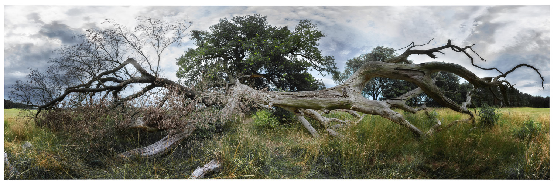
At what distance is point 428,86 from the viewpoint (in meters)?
4.20

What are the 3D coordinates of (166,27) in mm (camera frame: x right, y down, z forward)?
(-2398, -1418, 5277)

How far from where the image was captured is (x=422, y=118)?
22.9ft

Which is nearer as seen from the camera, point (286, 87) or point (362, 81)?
point (362, 81)

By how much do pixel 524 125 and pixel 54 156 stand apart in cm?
944

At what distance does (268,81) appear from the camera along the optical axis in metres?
8.16

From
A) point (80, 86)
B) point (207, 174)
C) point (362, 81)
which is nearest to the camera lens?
point (207, 174)

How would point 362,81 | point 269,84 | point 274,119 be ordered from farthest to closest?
point 269,84, point 274,119, point 362,81

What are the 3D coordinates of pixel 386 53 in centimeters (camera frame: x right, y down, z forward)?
(410, -147, 909)

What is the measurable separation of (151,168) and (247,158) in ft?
5.08

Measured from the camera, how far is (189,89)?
18.8ft

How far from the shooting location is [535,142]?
16.0 ft

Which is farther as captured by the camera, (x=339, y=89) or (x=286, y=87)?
(x=286, y=87)

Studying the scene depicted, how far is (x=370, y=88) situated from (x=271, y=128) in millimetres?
5570

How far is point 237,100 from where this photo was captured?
4.63 meters

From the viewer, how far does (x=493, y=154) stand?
418 centimetres

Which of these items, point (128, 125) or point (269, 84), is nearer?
point (128, 125)

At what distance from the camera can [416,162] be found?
396cm

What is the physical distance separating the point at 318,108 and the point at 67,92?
518 cm

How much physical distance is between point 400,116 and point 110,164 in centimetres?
520

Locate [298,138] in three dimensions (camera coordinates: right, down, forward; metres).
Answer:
(0.47, 0.99, 5.19)

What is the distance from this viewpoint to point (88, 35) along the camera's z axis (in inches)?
193

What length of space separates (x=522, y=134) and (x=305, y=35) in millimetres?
5455
